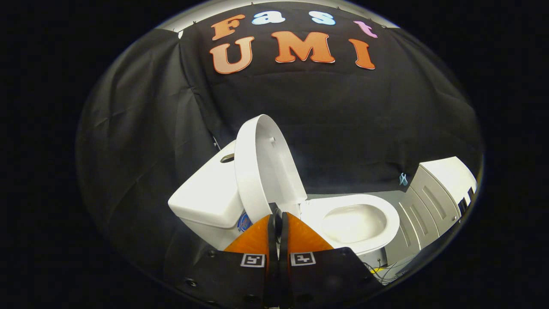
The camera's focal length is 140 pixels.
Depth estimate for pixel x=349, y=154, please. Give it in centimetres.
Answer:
103 centimetres.
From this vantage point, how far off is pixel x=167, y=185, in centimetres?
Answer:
69 centimetres.
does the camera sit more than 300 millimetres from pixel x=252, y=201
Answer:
No.
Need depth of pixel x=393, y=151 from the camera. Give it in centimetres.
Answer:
92 centimetres.
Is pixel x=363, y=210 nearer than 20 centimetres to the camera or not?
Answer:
No.
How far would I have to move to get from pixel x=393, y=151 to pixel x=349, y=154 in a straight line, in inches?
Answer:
17 inches.
